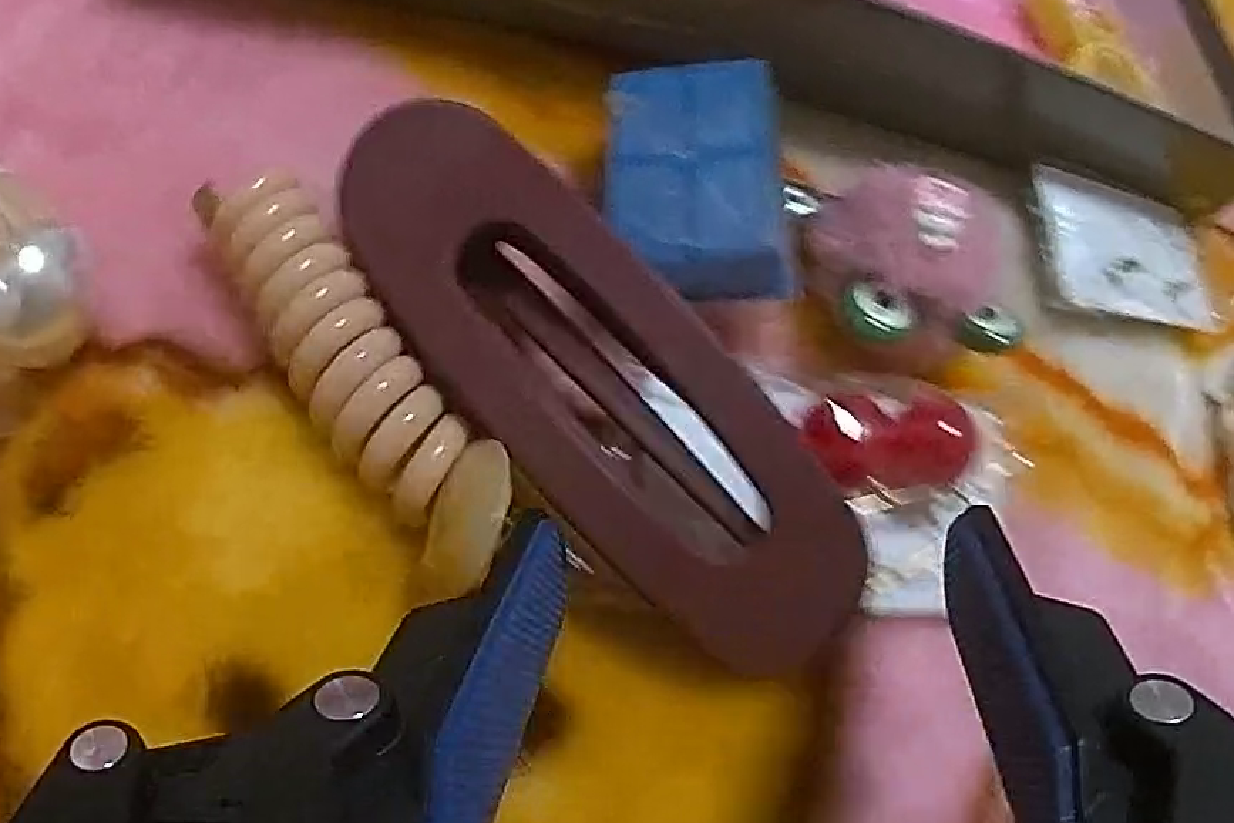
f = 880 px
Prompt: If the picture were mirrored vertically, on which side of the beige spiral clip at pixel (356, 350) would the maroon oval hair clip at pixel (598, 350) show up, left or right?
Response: right

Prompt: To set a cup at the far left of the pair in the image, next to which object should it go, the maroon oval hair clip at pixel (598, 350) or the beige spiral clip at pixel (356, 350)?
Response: the beige spiral clip

